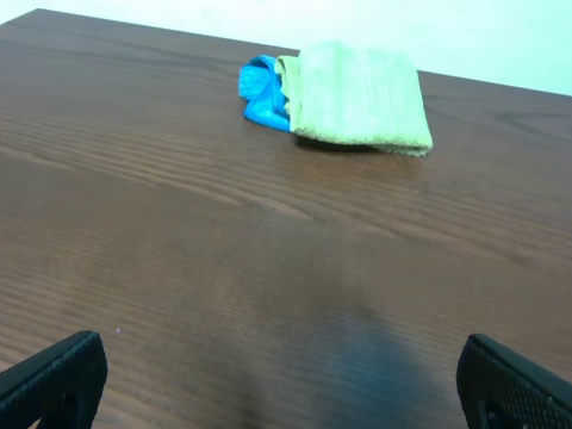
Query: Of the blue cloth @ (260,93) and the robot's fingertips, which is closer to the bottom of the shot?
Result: The robot's fingertips
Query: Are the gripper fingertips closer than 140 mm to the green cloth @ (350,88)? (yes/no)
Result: No
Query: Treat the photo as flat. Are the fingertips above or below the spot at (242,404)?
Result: Above
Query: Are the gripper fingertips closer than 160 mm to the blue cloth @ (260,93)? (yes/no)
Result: No
